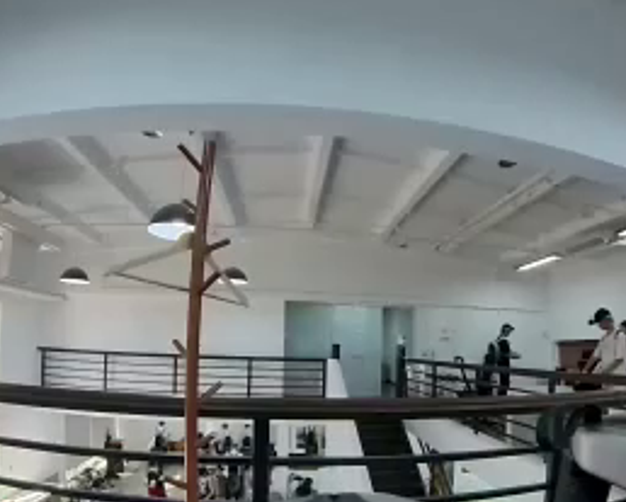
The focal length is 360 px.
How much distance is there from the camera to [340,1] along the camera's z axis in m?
1.75

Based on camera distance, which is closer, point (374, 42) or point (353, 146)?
point (374, 42)

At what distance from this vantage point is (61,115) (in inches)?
60.06

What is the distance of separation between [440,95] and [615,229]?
5709mm

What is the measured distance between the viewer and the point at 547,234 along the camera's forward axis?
6.32 m

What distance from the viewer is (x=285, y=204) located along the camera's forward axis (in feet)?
21.40

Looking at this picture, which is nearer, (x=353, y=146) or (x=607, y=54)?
(x=607, y=54)

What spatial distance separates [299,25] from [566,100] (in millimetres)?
1431

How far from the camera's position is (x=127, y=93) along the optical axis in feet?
5.07

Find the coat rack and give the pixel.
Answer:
(190, 338)

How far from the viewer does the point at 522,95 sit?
66.68 inches

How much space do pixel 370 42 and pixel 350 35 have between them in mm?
99

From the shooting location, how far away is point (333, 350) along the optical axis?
6.82 m

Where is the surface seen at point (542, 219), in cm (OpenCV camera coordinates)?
(399.4, -66.8, 585.6)

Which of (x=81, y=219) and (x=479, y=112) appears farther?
(x=81, y=219)

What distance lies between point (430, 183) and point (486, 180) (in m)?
0.83

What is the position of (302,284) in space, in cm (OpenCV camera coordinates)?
(-20.6, 62.7, 682.2)

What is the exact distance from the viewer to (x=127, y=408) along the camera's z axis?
1.24 m
